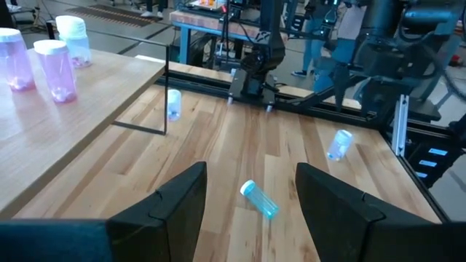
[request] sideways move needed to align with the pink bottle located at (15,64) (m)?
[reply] Left 0.244 m
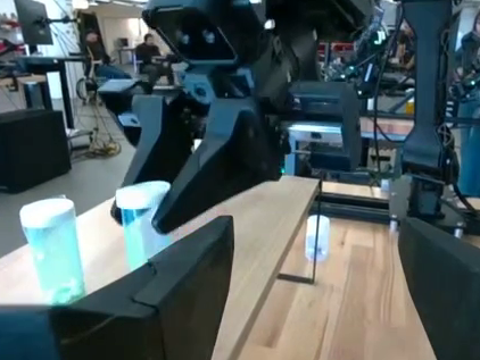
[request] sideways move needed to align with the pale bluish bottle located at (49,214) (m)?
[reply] Left 0.146 m
